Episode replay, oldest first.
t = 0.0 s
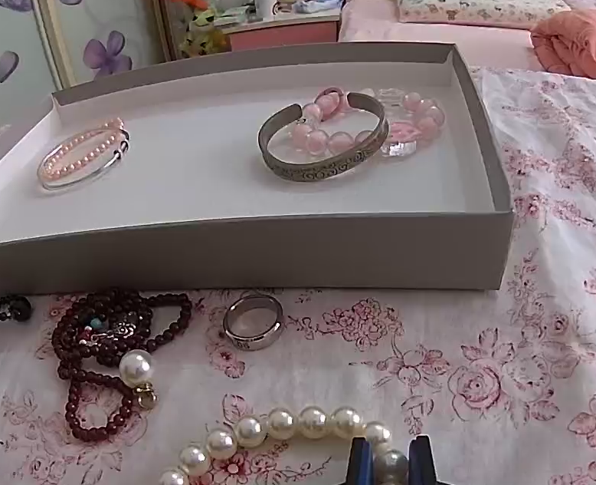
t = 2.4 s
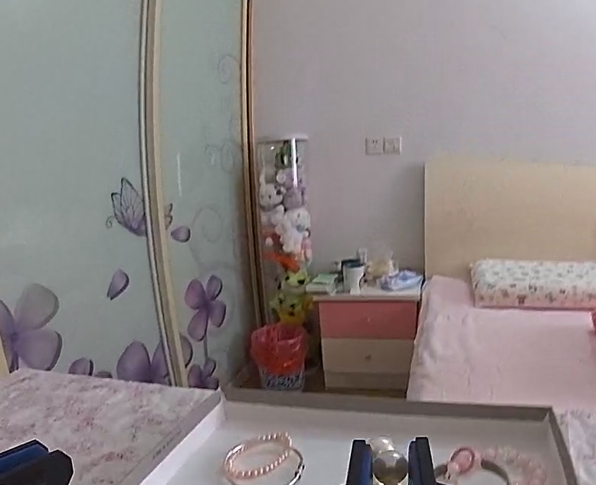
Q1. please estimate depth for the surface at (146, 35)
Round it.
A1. 158 cm

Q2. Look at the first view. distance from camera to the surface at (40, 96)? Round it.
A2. 136 cm

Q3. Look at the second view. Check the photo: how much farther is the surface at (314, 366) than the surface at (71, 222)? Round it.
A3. 93 cm

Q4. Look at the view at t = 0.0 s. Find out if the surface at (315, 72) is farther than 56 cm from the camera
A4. no

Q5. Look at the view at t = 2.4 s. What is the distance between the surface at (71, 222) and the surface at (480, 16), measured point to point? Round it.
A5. 199 cm

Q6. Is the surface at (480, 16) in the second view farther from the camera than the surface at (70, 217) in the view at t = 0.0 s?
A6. yes

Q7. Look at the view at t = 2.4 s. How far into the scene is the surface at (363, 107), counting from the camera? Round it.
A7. 227 cm

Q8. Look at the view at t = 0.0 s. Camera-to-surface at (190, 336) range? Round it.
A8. 17 cm

